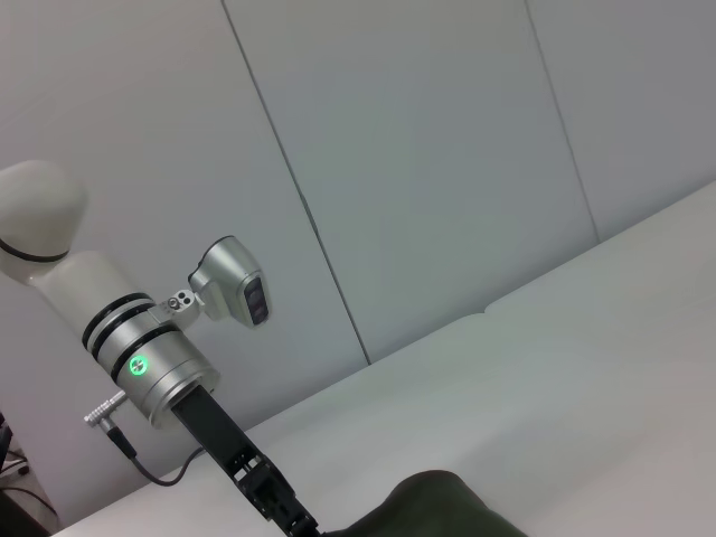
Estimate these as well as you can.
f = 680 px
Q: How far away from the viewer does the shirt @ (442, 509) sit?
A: 47.3cm.
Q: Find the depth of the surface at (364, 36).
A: 84.6cm.
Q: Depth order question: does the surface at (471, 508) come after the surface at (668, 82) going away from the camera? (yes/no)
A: No.
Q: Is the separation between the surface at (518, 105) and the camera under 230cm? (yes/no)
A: Yes.
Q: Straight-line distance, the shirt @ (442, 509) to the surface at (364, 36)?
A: 59.2cm.
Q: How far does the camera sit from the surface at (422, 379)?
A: 74.6cm.
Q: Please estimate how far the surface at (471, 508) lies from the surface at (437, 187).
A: 50.9cm.
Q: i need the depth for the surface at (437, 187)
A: 89.3cm.
